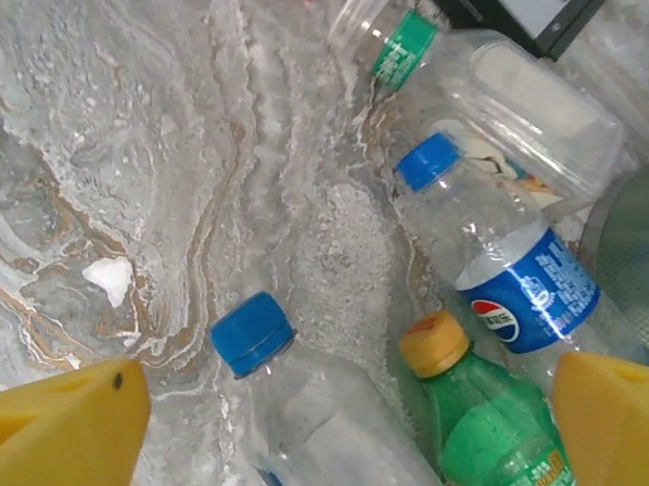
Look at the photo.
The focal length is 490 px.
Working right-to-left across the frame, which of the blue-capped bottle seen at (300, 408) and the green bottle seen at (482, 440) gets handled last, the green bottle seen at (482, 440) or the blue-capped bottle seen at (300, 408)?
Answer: the blue-capped bottle
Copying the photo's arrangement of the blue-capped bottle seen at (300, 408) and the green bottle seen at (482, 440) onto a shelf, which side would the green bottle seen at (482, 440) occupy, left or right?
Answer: right
